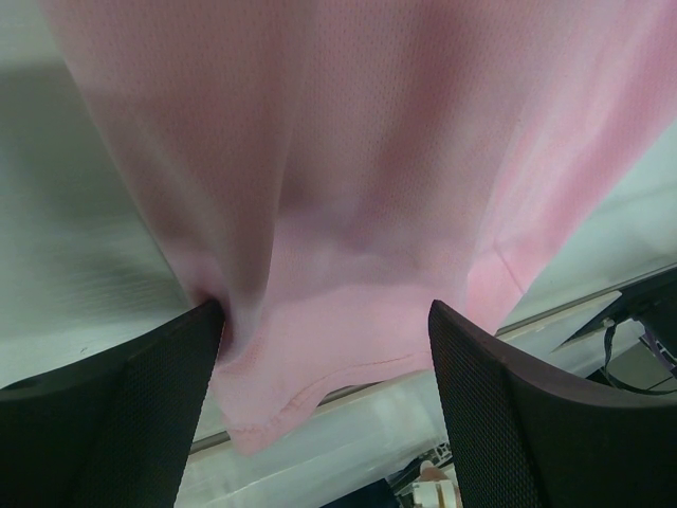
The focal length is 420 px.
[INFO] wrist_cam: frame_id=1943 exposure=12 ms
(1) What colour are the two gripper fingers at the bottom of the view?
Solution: The gripper fingers are black.
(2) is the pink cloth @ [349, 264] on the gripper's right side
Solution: Yes.
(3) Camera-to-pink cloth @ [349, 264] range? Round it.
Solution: Approx. 15 cm.
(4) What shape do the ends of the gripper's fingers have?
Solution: Tapered, narrowing to blunt tips
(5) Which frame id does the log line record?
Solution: 1943
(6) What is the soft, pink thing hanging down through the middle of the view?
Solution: A piece of fabric
